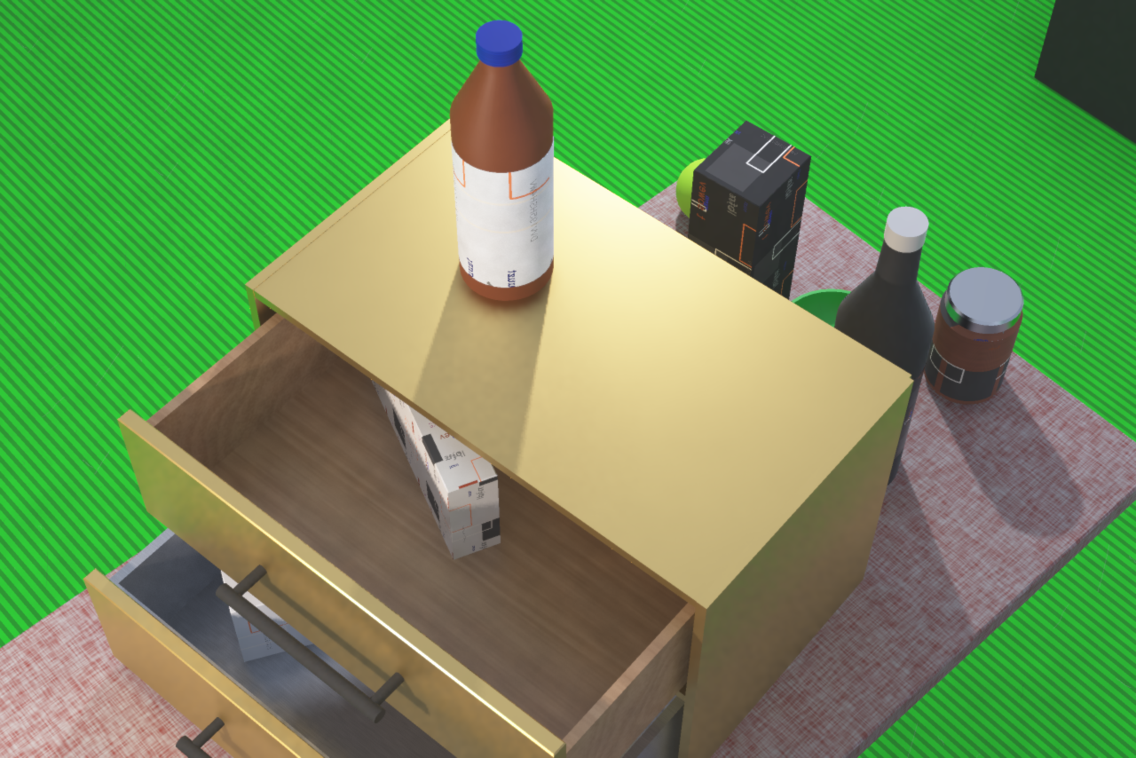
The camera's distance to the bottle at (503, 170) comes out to 1.22 m.
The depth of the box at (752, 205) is 1.48 m.
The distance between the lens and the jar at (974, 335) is 1.53 m.
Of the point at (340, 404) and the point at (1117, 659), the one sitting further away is the point at (1117, 659).
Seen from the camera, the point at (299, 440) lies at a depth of 1.41 m.
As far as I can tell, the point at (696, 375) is 1.29 m from the camera.
